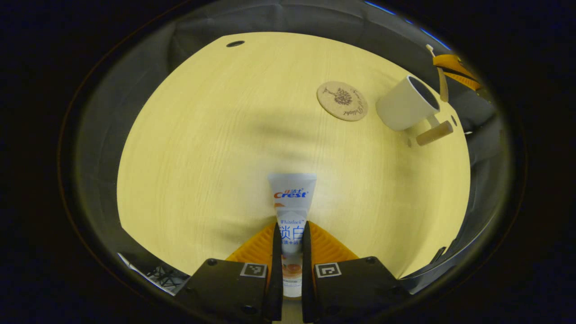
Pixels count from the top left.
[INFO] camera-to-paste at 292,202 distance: 13.2 cm
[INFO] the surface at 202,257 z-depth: 14.8 cm
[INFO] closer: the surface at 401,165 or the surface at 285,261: the surface at 285,261
